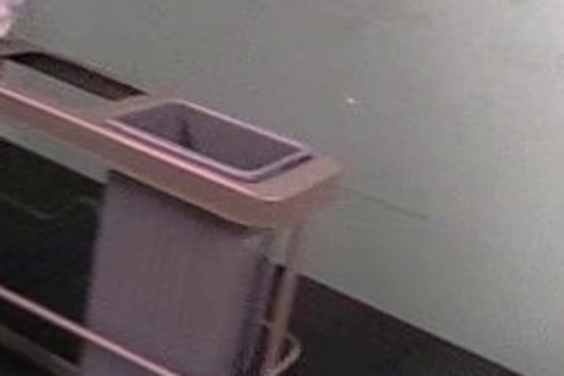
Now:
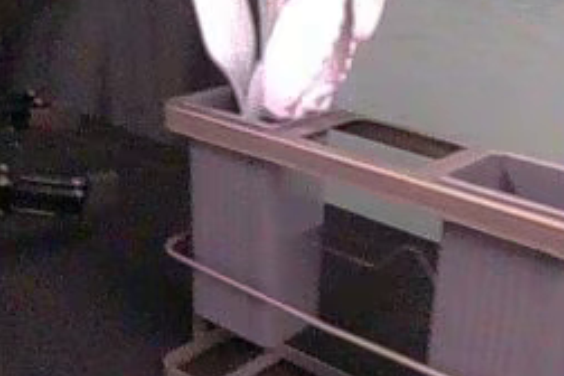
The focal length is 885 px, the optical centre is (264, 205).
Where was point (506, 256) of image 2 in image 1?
[171, 213]
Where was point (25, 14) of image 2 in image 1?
out of view
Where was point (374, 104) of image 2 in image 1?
[99, 52]
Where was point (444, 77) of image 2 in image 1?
[171, 32]
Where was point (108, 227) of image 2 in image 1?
out of view
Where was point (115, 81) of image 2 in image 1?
out of view
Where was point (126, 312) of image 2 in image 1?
out of view
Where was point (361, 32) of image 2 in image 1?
out of view
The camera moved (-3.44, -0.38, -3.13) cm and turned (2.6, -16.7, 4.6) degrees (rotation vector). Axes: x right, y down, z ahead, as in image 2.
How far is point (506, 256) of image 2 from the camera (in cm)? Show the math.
In image 1: (171, 213)
Lens distortion: small
Without the rotation = (171, 213) rotated by (-2.6, 16.7, -4.6) degrees = (434, 251)
Shift in x = 434 - 506 = -72 px
Pixels from centre = 434 - 264 = 170 px
Depth = (focal length * move right - pixels from centre * move ahead) / shift = (885 * (-3.44) - 170 * (-3.13)) / (-72) = (-3044.4 - (-532.1)) / (-72) = -2512.3 / (-72) = 34.9 cm
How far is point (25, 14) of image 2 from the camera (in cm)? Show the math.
In image 1: out of view, so can't triangulate
Depth by eye ≈ 101.9 cm
